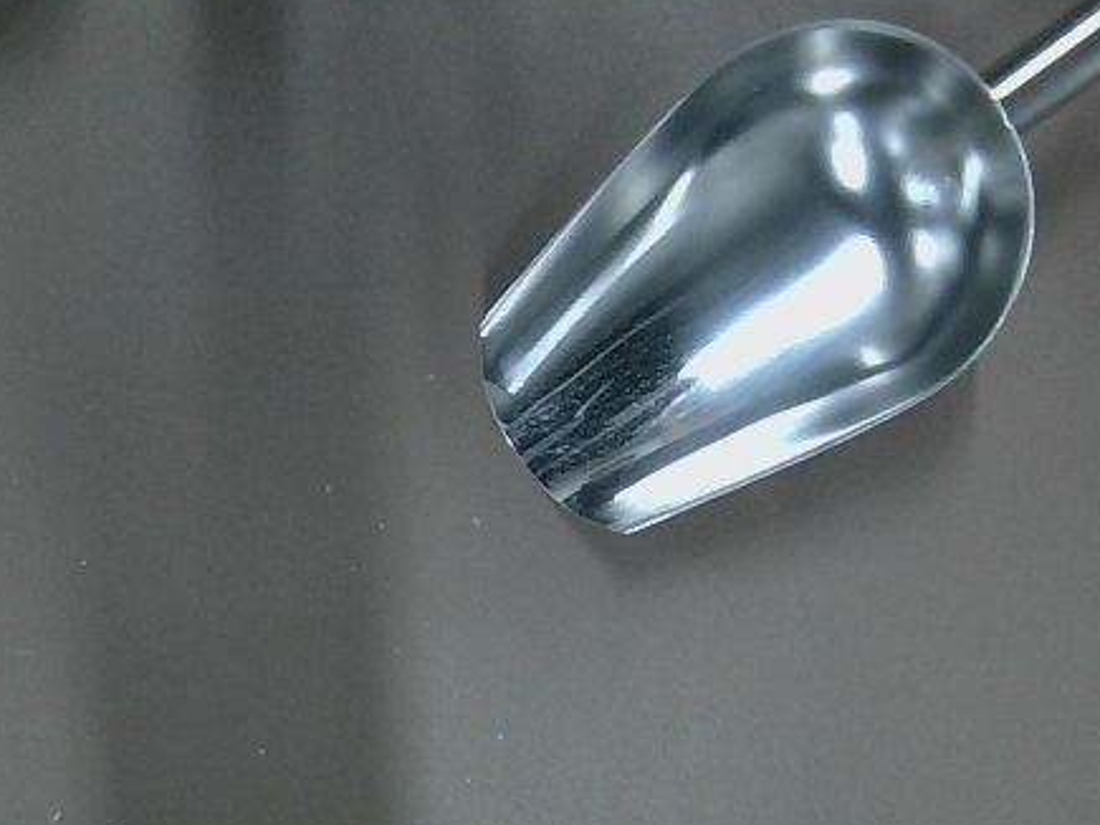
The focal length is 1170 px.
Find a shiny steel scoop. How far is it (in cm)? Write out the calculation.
Position in the image: (767, 277)
Edges: (742, 52), (986, 342)
Apparent size = sqrt((986 - 742)^2 + (342 - 52)^2) = 379 px
Physical size ≈ 9.8 cm
Depth = focal length * physical size / apparent size = 1170 * 9.8 / 379 = 30.3 cm
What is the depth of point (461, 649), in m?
0.345
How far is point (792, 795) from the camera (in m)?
0.348
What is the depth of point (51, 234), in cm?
33.6
